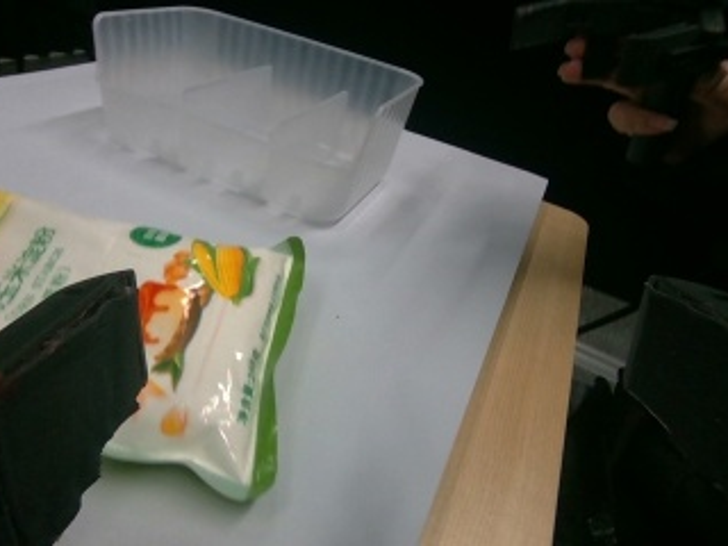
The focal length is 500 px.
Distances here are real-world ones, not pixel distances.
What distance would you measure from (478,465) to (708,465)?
0.19 m

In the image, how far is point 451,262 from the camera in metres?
0.36

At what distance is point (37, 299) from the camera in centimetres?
21.2

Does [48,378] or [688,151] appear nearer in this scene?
[48,378]

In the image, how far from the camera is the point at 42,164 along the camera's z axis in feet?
1.13

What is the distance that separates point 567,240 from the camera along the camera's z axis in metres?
0.47

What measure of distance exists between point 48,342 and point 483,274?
0.32m

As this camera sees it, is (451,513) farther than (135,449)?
Yes

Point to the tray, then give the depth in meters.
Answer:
(253, 103), 0.437 meters

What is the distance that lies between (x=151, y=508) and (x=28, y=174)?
26.9 cm

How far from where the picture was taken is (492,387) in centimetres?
29.5

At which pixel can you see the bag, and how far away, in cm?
(219, 342), 21.1 cm

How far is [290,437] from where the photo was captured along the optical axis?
215 millimetres

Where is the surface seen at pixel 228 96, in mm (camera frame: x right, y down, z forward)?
(-111, -144, 397)

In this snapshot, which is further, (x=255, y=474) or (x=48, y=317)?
(x=255, y=474)

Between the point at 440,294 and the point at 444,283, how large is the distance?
15 millimetres

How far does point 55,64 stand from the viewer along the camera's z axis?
83.15 inches

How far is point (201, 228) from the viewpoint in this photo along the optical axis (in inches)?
12.83

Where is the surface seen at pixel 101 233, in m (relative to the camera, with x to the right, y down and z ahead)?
(-0.133, -0.020, 0.242)
